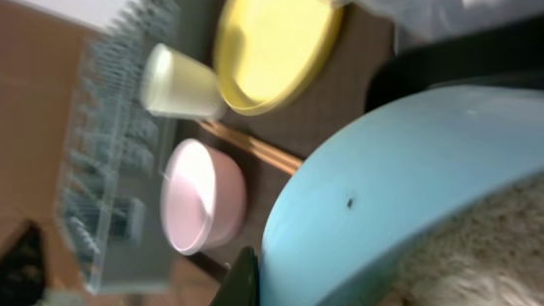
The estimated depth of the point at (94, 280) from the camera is 40.2 cm.
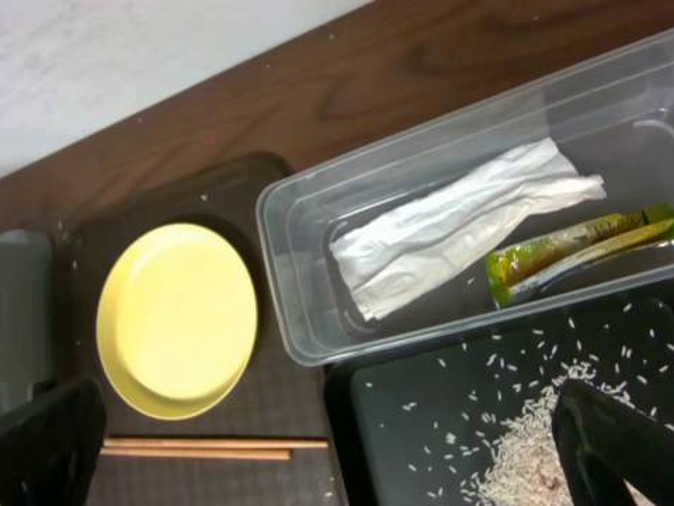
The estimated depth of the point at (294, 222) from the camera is 36.4 cm.
